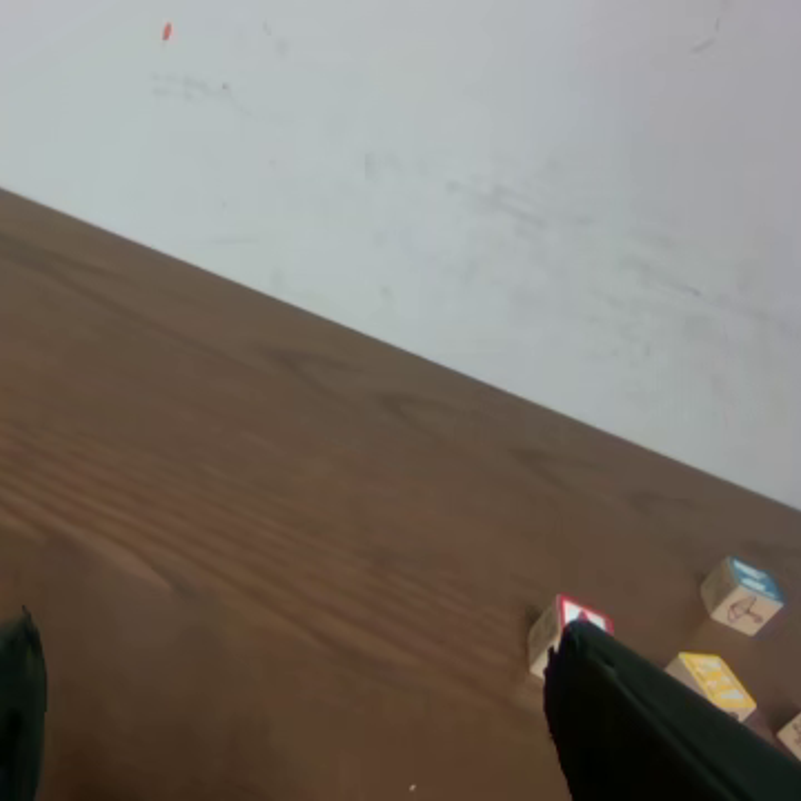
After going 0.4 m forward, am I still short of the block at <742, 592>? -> no
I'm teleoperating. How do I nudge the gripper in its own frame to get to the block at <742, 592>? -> 27 cm to the right, 22 cm down and 27 cm forward
